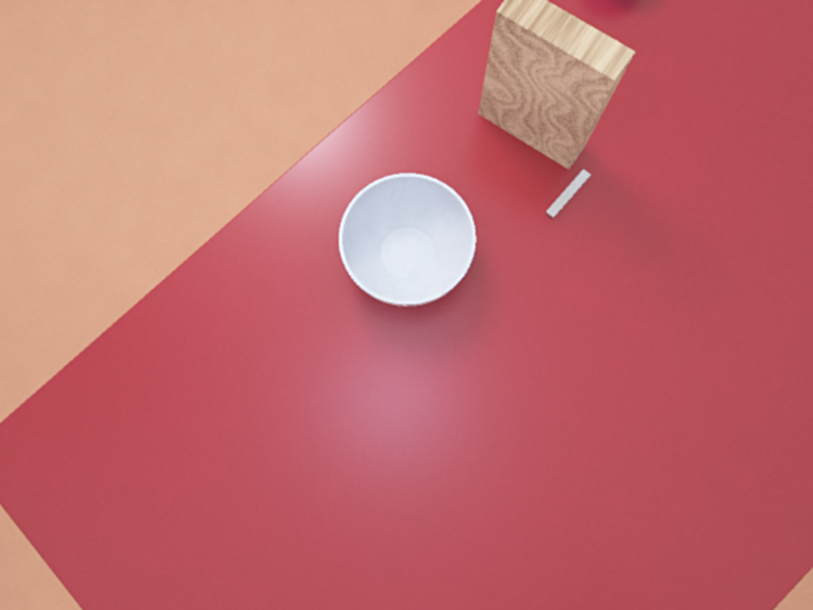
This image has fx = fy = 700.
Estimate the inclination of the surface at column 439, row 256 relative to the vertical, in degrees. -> 59
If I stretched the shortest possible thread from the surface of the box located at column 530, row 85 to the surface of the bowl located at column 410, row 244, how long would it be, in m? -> 0.114
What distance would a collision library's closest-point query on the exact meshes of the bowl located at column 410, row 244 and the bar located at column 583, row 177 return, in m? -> 0.096
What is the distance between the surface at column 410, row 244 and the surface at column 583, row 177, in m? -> 0.207
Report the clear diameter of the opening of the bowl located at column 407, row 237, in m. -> 0.135
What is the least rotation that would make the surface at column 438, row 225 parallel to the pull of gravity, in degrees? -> 53
